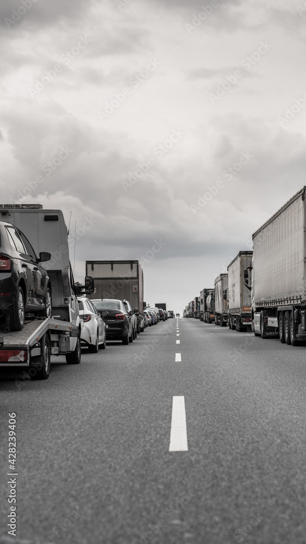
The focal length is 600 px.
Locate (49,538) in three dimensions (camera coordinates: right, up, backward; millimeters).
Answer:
(-524, -1353, -3047)

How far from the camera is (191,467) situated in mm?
4293

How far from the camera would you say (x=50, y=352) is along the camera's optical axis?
10.2 metres

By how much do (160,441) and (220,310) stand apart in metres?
38.2

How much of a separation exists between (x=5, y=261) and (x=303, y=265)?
391 inches

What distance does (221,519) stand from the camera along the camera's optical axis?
3248 mm

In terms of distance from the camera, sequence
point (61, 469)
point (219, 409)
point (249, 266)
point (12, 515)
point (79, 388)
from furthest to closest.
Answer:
point (249, 266), point (79, 388), point (219, 409), point (61, 469), point (12, 515)

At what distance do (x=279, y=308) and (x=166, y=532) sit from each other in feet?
57.0

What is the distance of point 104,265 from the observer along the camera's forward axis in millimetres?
28172

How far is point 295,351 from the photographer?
15727 millimetres

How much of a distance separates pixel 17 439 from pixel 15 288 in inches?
132

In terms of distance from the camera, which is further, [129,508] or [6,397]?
[6,397]

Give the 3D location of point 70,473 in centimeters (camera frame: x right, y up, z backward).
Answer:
(-57, -141, -420)

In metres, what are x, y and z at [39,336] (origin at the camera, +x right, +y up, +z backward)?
(-1.66, -0.95, -8.83)

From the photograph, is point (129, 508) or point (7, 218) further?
point (7, 218)

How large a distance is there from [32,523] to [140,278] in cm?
2744

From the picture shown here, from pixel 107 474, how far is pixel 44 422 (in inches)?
81.5

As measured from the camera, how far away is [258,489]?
12.3 feet

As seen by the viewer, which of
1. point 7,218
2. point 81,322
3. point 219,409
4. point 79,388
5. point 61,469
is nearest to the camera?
point 61,469

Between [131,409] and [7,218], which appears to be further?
[7,218]

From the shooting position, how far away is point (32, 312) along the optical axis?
10.3 m

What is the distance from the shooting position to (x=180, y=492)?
3707mm

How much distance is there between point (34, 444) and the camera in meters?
5.12
